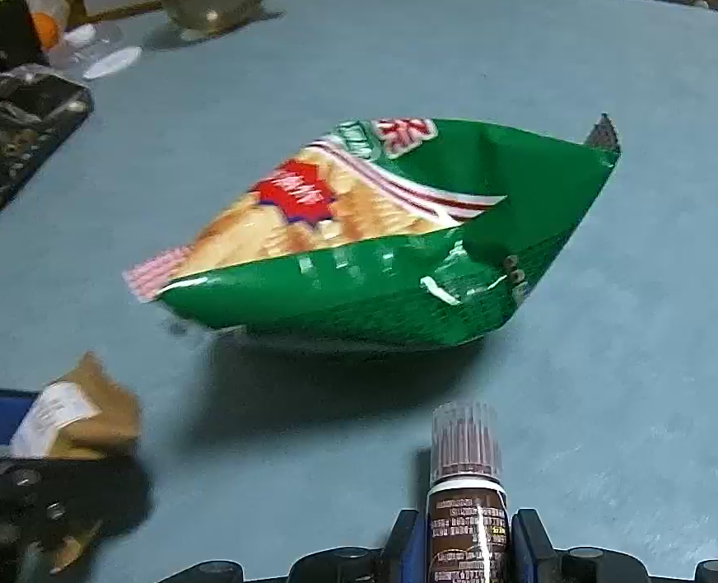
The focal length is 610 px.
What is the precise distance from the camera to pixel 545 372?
0.20 metres

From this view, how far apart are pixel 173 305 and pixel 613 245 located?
7.05 inches

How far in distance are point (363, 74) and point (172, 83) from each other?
171 millimetres

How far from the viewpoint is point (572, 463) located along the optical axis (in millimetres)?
174

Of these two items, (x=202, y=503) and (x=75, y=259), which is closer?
(x=202, y=503)

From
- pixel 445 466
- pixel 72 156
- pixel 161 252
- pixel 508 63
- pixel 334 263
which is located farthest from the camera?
pixel 72 156

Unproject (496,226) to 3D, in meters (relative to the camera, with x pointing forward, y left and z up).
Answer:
(0.165, -0.037, 0.018)

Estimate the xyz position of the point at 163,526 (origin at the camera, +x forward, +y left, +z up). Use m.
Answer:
(0.188, 0.069, -0.076)

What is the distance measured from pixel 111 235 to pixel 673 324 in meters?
0.28

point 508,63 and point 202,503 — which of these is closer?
point 202,503

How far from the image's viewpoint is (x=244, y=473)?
19.6 centimetres

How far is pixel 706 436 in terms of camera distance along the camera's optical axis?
0.17 m

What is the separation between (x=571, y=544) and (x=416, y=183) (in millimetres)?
115

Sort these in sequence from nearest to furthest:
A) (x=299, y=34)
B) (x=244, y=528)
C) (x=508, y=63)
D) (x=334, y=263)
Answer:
(x=334, y=263)
(x=244, y=528)
(x=508, y=63)
(x=299, y=34)

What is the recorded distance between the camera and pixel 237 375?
22.8cm

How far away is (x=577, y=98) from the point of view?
1.086 ft

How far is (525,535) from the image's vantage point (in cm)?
10.7

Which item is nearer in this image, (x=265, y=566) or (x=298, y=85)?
(x=265, y=566)

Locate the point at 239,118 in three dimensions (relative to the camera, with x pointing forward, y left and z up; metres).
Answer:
(0.385, 0.081, 0.114)

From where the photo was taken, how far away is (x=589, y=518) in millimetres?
159

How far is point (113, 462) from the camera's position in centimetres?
17.3

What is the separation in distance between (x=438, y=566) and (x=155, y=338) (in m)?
0.18
